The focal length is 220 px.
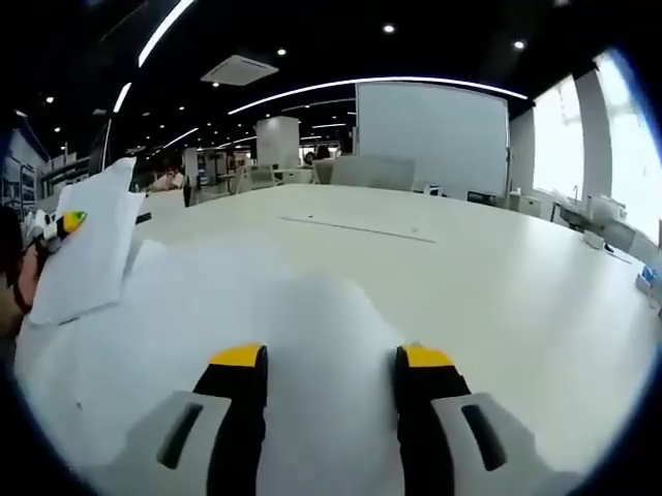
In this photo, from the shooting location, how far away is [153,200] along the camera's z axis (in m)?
1.489

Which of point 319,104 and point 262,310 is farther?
point 319,104

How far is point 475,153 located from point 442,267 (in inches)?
42.78

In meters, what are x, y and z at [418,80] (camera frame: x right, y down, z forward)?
(1.579, -3.112, 2.810)

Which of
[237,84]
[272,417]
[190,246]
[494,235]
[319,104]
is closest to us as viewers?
[272,417]

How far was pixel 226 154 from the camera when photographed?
474.1 cm

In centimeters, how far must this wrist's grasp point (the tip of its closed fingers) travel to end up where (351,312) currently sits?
3.6

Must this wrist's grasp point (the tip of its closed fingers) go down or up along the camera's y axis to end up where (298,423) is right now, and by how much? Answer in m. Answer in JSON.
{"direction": "down", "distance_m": 0.026}

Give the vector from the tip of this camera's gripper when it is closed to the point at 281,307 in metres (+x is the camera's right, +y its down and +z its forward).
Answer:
(-0.051, -0.010, 0.039)

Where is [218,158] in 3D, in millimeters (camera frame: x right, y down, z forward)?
(-2899, -2383, 4711)

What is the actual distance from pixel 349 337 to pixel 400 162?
3.155 ft

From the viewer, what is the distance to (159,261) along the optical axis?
0.233 meters

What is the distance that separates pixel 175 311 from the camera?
0.147 meters

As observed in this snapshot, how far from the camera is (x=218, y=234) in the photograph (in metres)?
0.345

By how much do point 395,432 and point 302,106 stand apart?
6380mm

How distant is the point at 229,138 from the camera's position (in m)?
4.702

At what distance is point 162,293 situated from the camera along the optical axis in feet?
0.549

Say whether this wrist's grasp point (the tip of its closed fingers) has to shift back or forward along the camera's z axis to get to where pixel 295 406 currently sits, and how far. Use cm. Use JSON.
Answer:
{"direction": "back", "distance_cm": 4.0}

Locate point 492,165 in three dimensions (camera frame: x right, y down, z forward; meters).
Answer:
(0.887, -0.469, 0.887)

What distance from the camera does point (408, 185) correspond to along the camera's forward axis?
904 mm

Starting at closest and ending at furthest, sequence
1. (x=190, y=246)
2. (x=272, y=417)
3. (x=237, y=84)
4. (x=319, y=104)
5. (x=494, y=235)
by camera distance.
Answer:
1. (x=272, y=417)
2. (x=190, y=246)
3. (x=494, y=235)
4. (x=237, y=84)
5. (x=319, y=104)

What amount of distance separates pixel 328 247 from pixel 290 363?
0.185 meters

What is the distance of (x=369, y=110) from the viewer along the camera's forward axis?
1.007 meters

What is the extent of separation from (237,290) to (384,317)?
131mm

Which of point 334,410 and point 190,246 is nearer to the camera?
point 334,410

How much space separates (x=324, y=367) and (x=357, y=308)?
6.3 cm
